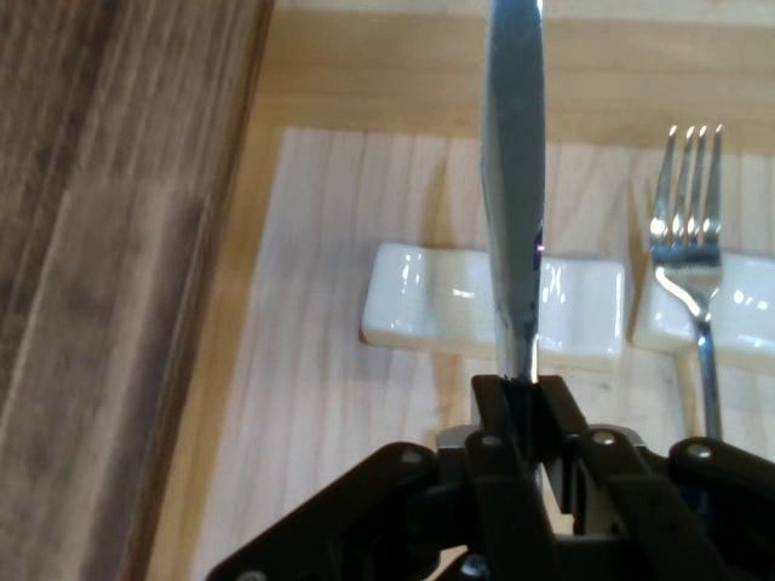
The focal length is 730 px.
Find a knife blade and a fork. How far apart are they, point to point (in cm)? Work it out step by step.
Knife blade: at (512, 97), depth: about 15.7 cm
Fork: at (684, 242), depth: about 30.3 cm
Offset in the image plane: about 9.8 cm
Depth offset = 30.3 - 15.7 = 14.6 cm
Straight-line distance = sqrt(offset in the image plane^2 + depth offset^2) = sqrt(9.8^2 + 14.6^2) = 17.6 cm
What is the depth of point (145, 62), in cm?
25.4
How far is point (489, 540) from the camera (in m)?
0.099
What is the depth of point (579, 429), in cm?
14.5
